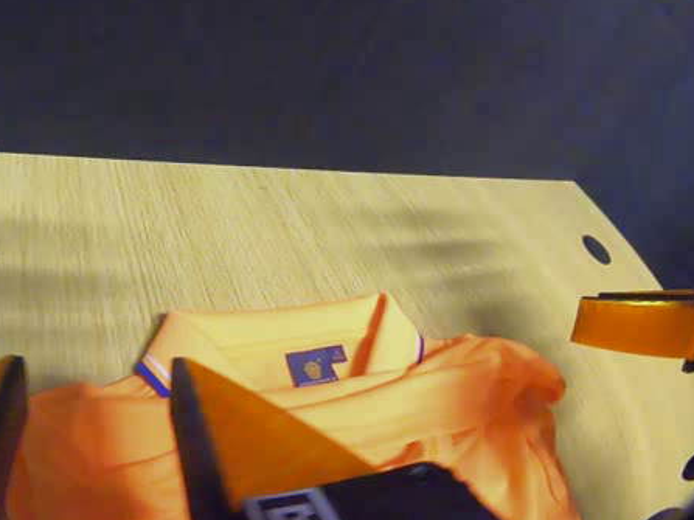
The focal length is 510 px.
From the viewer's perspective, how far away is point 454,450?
0.276m

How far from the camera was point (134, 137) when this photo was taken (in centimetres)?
30.8

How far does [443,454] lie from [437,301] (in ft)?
0.460

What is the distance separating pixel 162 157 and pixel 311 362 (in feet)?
0.657

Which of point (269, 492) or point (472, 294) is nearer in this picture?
point (269, 492)

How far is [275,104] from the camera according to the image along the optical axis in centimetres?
33.1

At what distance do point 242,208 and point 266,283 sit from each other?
76 mm

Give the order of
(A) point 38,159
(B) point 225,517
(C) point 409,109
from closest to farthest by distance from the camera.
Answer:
(B) point 225,517
(A) point 38,159
(C) point 409,109

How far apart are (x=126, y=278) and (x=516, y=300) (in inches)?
12.85

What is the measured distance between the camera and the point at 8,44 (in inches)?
7.96

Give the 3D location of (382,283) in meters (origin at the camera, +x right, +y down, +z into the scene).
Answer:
(0.027, 0.019, 0.366)

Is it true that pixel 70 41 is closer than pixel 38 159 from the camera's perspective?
Yes

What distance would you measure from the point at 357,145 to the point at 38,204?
0.849ft

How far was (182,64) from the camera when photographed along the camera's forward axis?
0.267m

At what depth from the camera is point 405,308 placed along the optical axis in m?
0.358

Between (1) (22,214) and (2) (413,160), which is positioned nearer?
(1) (22,214)

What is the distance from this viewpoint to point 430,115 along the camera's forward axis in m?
0.413

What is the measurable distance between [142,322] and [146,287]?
0.027 metres

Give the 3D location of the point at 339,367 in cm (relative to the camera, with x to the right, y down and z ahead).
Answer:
(0.0, 6.9, 28.7)

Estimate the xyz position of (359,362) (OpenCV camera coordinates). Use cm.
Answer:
(1.2, 6.8, 29.6)

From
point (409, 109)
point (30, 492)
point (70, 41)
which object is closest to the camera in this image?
point (30, 492)

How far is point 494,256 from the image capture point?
0.462m

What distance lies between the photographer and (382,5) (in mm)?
287
